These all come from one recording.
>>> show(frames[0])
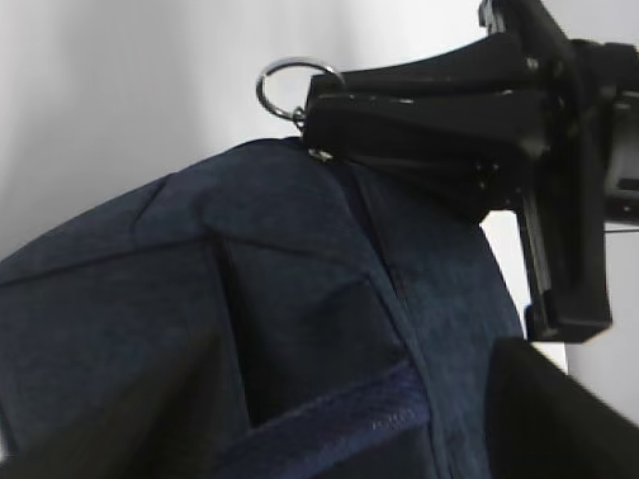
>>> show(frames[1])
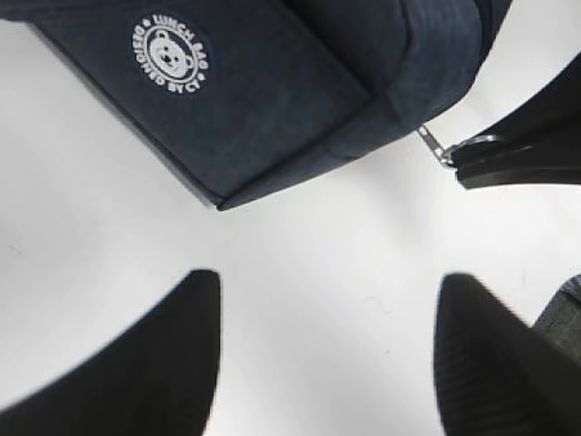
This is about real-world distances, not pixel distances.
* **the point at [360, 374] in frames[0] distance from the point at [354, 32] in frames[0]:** 36.0 cm
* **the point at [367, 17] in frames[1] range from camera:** 17.2 cm
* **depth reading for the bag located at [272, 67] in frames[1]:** 21.9 cm
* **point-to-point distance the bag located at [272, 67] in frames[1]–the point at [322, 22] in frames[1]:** 3.3 cm
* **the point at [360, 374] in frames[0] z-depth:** 18.4 cm
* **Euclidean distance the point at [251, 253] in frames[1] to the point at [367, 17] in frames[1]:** 17.8 cm
